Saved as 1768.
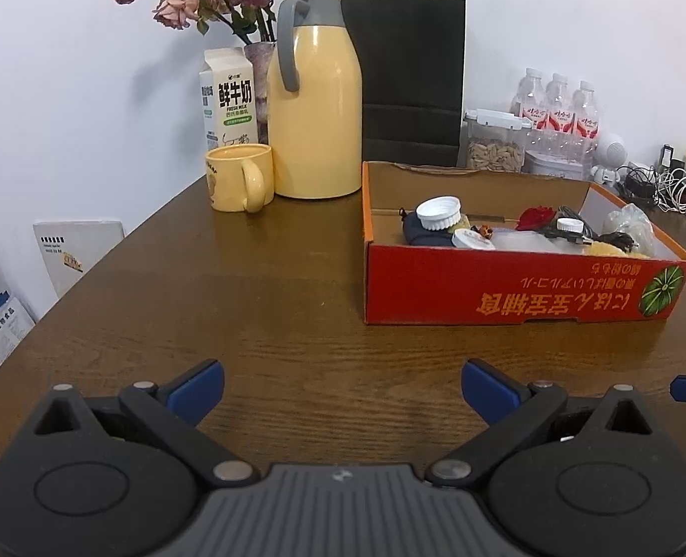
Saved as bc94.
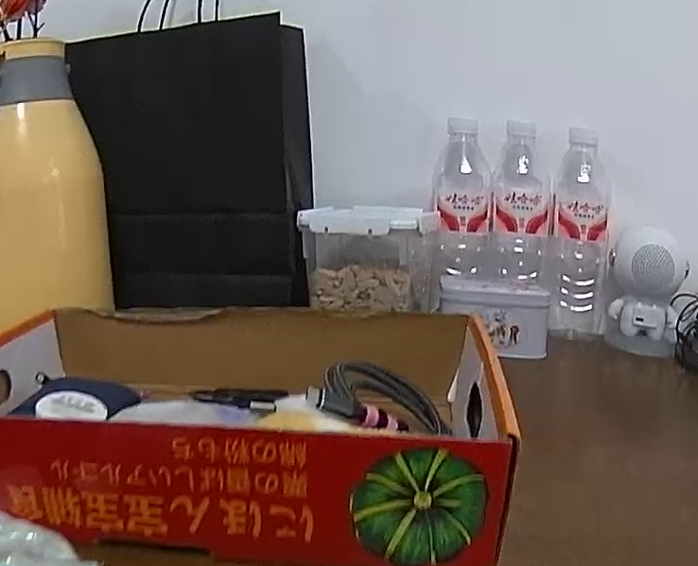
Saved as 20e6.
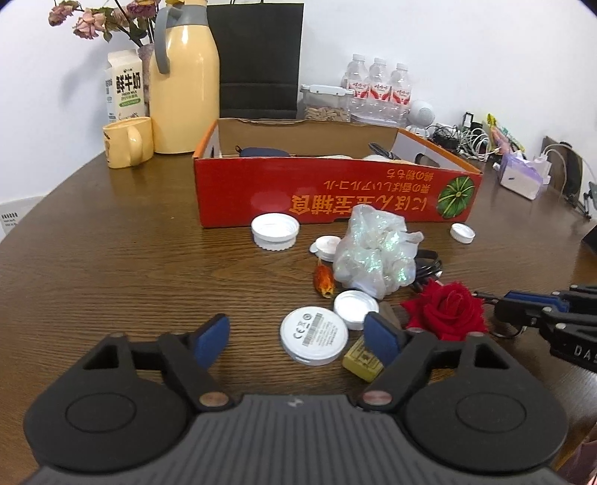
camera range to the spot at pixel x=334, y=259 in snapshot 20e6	19.2 centimetres
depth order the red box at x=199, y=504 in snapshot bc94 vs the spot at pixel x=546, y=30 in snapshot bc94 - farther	The spot at pixel x=546, y=30 in snapshot bc94
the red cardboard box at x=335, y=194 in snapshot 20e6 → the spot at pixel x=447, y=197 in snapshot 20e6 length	14.1 centimetres
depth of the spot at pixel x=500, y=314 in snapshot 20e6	17.3 centimetres
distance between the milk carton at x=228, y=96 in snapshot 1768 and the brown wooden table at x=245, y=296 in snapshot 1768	37.8 centimetres
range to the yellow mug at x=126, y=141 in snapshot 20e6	37.7 centimetres
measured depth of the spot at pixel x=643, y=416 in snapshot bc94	51.8 centimetres
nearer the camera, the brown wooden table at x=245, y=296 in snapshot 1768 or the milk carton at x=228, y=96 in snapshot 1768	The brown wooden table
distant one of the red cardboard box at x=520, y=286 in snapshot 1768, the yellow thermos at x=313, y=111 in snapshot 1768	The yellow thermos
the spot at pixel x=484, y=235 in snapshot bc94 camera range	71.8 centimetres
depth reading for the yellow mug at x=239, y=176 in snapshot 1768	45.4 centimetres
